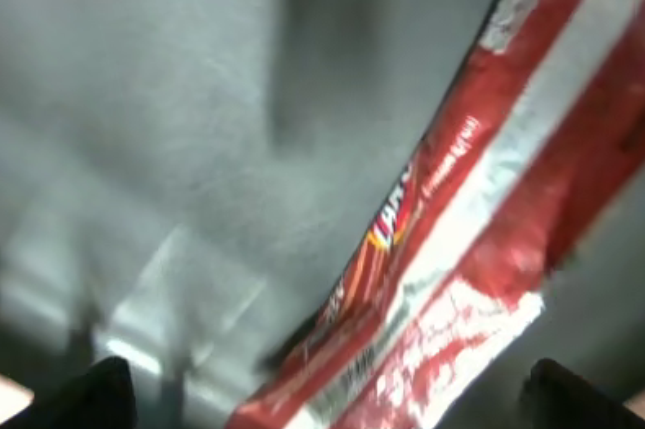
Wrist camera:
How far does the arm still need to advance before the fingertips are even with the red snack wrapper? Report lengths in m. approx. 0.042 metres
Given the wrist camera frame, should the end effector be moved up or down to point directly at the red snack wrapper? up
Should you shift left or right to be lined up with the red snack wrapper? right
